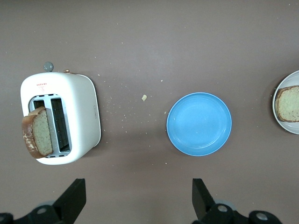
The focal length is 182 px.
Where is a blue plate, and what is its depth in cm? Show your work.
Location: (200, 124)
Endpoints: (166, 124), (232, 124)
Apparent size = 232 − 166 = 66 px
True size ≈ 20.0 cm
Distance from the camera = focal length × true size ÷ apparent size = 182 × 20.0 ÷ 66 = 55.2 cm
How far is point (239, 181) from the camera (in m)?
0.596
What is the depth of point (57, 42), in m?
0.549
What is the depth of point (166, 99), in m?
0.566
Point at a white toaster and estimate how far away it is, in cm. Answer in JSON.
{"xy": [69, 112], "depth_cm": 41.4}
